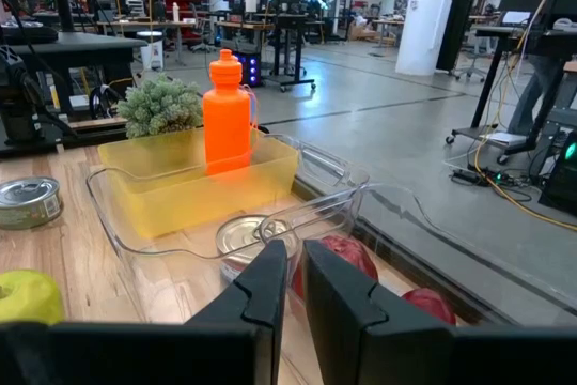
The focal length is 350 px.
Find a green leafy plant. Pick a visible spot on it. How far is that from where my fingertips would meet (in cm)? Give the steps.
Where the fingertips would meet: pixel (294, 253), depth ≈ 10.9 cm
Green leafy plant: pixel (159, 108), depth ≈ 55.8 cm
Forward = object depth − fingertip depth = 55.8 − 10.9 = 44.9 cm
Right of the fingertips ≈ -17.4 cm
Down from the fingertips ≈ -15.7 cm
Distance = √(forward² + right² + down²) = √(44.9² + (-17.4)² + (-15.7)²) = 50.6 cm
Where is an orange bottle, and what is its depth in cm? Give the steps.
Position in the image: (225, 99)
Edge pixels: (203, 111), (249, 111)
Span in the image = 249 − 203 = 46 px
Real span ≈ 7.0 cm
Distance from the camera = focal length × real span ÷ span in the image = 350 × 7.0 ÷ 46 = 53.3 cm
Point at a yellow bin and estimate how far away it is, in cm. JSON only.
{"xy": [171, 198], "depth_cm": 41.8}
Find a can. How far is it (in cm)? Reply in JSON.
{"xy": [24, 202], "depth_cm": 43.2}
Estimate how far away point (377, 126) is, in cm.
364.6
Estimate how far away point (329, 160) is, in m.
0.418
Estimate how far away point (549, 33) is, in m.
2.360
